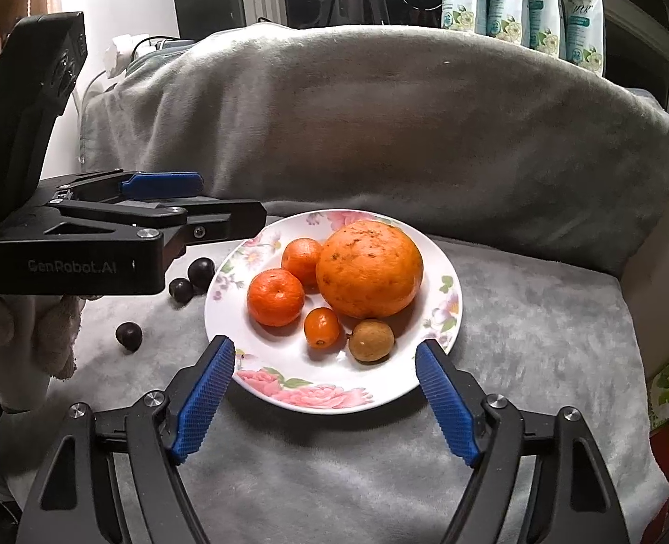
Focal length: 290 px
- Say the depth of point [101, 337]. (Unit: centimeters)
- about 20.2 cm
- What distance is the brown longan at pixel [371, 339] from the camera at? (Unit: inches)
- about 6.6 in
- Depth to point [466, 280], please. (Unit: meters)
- about 0.227 m
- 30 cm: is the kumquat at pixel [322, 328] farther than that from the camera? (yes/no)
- no
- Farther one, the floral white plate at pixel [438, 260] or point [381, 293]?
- the floral white plate at pixel [438, 260]
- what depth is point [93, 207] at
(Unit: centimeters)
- about 7.8 cm
